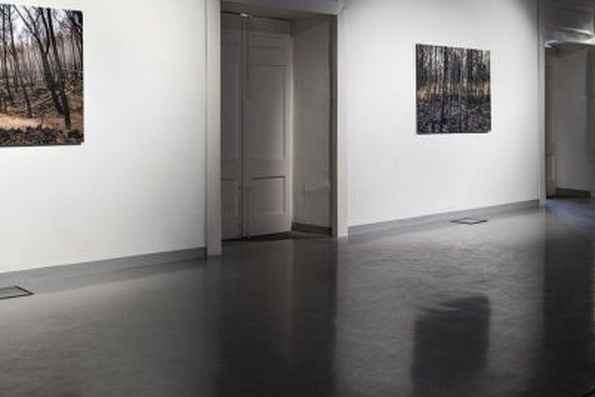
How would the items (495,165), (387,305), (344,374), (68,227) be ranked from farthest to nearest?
(495,165) > (68,227) > (387,305) > (344,374)

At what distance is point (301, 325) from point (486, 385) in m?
1.51

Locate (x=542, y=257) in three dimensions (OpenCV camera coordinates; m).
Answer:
(2.33, 0.55, 7.32)

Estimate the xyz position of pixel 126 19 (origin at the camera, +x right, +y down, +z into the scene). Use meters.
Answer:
(-1.51, -1.58, 6.86)

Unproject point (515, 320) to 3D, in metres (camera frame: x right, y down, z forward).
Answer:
(1.43, 0.80, 5.06)

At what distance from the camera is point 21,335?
16.1ft

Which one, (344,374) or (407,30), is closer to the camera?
(344,374)

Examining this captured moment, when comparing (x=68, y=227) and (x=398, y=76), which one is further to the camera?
(x=398, y=76)

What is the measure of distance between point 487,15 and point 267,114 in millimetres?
3639

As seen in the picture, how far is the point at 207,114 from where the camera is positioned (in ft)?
24.5

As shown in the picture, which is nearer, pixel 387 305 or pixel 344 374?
pixel 344 374

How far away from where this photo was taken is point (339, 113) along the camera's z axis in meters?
8.52

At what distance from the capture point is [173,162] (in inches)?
286

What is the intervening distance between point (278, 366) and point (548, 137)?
9.69 m

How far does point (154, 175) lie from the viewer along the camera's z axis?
7.15 m

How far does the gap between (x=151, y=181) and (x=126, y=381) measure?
131 inches

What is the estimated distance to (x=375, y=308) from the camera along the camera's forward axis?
17.9 feet

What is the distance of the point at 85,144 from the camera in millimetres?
6681

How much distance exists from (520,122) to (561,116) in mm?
1996

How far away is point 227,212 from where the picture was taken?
857cm

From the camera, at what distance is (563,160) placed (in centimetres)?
1273

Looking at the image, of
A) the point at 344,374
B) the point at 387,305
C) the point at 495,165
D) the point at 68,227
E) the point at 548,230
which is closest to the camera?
the point at 344,374

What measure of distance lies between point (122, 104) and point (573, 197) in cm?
825
